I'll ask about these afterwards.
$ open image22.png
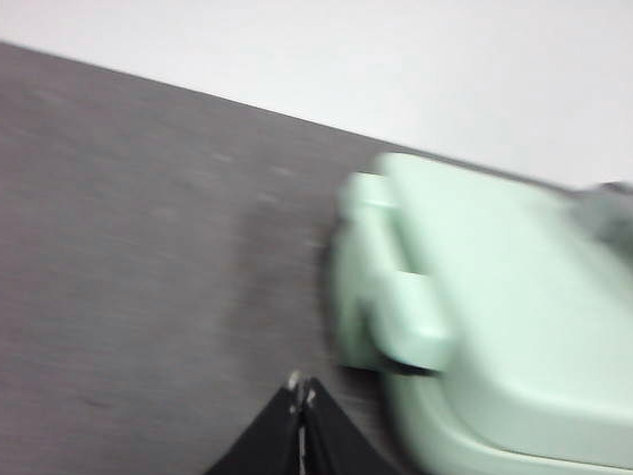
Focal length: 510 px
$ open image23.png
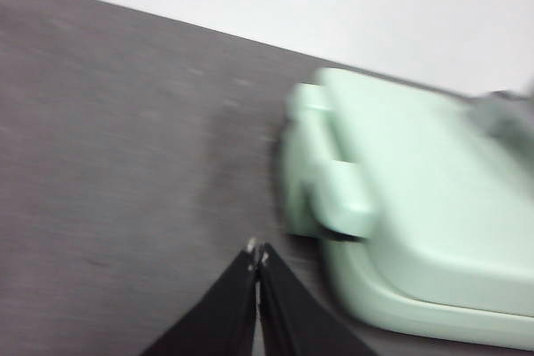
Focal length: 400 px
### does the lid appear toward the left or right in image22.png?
right

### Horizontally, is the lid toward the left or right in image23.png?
right

